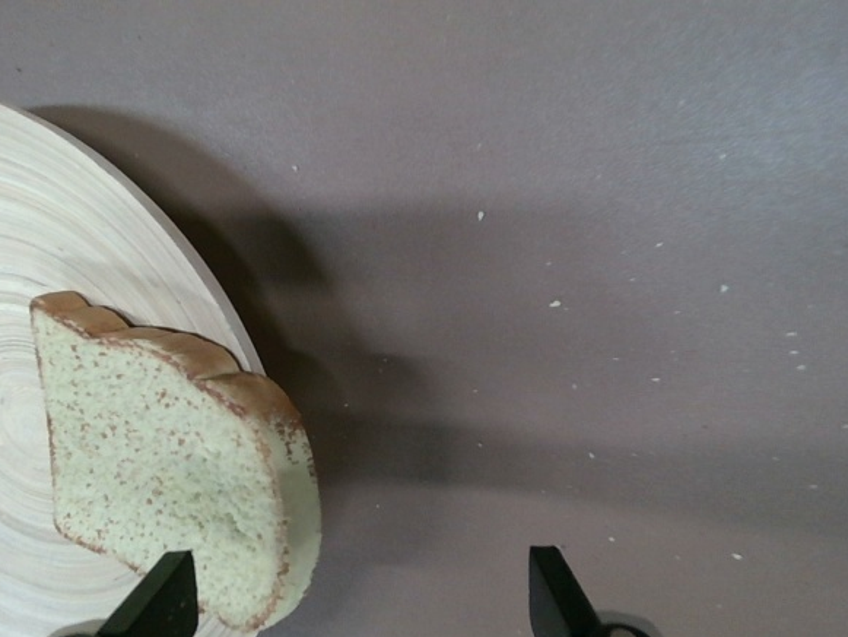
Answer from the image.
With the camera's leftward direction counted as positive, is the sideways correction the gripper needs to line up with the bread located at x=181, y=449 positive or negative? positive
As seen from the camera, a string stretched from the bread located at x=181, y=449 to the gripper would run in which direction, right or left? right
